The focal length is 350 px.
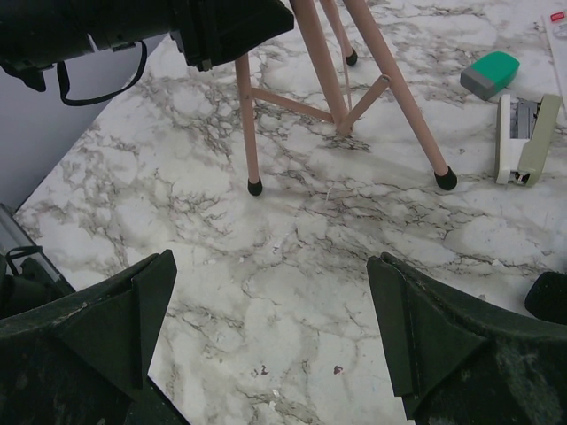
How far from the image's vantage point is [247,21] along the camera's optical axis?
26.6 cm

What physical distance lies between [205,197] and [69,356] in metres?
0.433

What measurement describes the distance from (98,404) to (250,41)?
0.266 m

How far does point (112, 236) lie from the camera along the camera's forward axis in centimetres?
53.4

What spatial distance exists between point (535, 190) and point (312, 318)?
0.265 meters

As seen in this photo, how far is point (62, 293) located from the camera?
0.516 meters

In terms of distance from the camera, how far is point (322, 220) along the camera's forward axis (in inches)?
16.53

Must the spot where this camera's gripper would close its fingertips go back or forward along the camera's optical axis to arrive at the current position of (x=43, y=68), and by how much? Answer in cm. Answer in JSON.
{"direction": "forward", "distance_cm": 7.7}

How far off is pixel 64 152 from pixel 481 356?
0.846 metres

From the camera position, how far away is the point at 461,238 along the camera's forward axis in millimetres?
355

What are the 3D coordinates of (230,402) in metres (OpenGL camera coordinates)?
(-0.059, -0.200, -0.367)

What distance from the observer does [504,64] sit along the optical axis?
1.311 feet

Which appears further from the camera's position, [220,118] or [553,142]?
[220,118]

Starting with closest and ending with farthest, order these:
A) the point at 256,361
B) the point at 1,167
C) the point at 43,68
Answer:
the point at 43,68
the point at 256,361
the point at 1,167

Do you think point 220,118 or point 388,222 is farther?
point 220,118

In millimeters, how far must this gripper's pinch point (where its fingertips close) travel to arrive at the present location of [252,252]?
290

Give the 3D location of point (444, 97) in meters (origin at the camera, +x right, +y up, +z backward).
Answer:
(0.199, 0.147, -0.433)

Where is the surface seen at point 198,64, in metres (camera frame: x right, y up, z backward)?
(-0.065, 0.110, -0.253)

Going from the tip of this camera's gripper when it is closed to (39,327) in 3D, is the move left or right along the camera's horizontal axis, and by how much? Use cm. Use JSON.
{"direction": "left", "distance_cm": 4.7}

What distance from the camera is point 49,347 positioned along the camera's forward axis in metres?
0.071

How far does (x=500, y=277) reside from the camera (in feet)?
1.075

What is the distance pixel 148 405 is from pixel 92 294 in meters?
0.376

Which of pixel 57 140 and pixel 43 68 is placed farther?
pixel 57 140

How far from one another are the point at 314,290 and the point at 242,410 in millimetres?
145

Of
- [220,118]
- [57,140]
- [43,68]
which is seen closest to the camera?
[43,68]

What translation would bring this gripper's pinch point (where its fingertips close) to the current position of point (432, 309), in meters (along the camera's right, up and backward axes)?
(0.043, -0.004, 0.062)

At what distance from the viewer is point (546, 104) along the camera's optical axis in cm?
35.4
